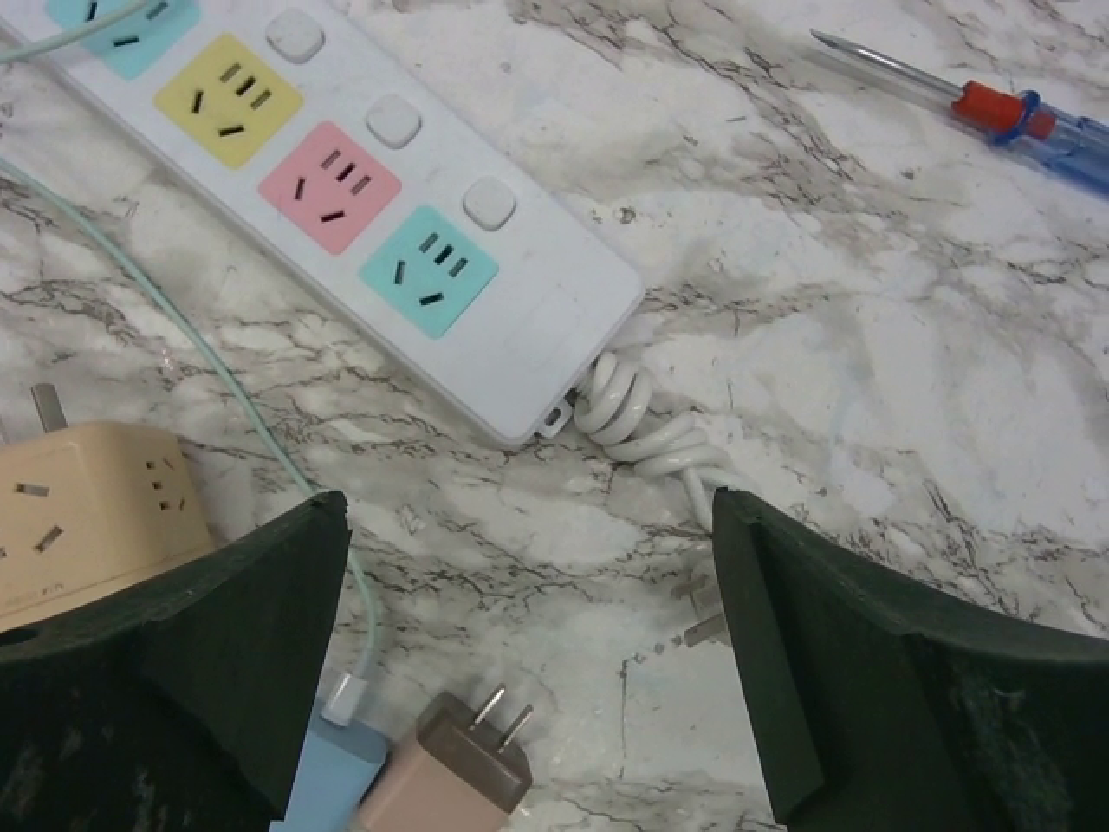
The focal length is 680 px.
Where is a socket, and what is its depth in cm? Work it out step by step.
Pixel: (226, 99)
Edges: (190, 62), (268, 139)
Span in pixels = sqrt((268 - 190)^2 + (139 - 62)^2) = 110 px
Actual span ≈ 3.4 cm
Distance = focal length * actual span / span in pixels = 680 * 3.4 / 110 = 21.0 cm
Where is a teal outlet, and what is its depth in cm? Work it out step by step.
Pixel: (428, 269)
Edges: (391, 237), (468, 304)
Span in pixels = sqrt((468 - 391)^2 + (304 - 237)^2) = 102 px
Actual span ≈ 3.3 cm
Distance = focal length * actual span / span in pixels = 680 * 3.3 / 102 = 22.0 cm
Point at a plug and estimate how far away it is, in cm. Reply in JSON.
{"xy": [460, 775], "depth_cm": 21.9}
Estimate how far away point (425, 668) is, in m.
0.246
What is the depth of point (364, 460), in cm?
24.7
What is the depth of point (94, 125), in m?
0.238
